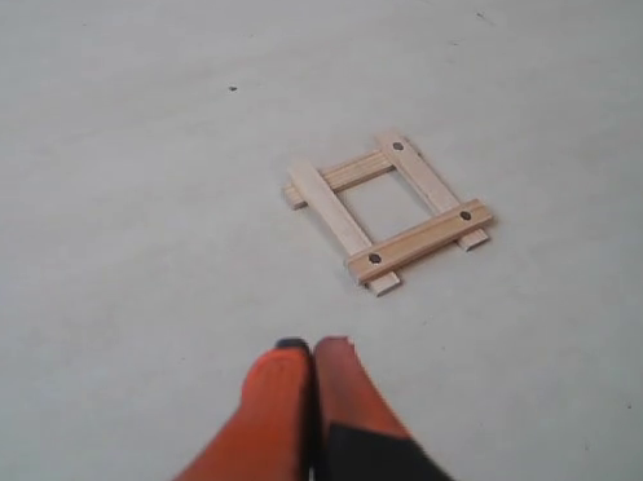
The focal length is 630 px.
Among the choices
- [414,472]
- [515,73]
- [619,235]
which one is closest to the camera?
[414,472]

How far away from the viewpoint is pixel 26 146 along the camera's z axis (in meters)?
0.437

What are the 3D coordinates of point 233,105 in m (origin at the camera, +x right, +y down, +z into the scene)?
(-0.068, -0.105, 0.488)

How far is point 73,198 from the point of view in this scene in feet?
1.359

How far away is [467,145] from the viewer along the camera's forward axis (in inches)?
19.32

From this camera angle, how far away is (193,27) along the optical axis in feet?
1.783

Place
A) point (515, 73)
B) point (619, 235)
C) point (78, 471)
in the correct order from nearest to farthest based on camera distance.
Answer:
point (78, 471) < point (619, 235) < point (515, 73)

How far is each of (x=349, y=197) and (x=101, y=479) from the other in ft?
0.763

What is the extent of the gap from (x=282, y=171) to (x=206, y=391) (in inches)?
6.74

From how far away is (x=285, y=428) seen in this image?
3.35 inches

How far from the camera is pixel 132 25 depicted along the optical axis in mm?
536

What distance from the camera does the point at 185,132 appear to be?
46.4cm

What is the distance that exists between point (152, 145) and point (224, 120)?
0.058 m

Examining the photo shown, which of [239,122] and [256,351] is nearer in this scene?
[256,351]

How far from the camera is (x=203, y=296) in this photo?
38.1cm

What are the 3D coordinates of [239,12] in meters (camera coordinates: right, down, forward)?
(-0.073, -0.206, 0.566)

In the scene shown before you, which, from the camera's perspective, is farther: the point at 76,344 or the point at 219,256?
the point at 219,256

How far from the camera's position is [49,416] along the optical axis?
329 millimetres

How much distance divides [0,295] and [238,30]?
30.3cm

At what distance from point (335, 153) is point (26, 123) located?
0.731 ft

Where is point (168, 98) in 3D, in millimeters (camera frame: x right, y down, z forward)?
(-117, -109, 484)

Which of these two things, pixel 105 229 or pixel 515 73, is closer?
pixel 105 229

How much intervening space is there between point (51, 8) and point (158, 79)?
13.2cm
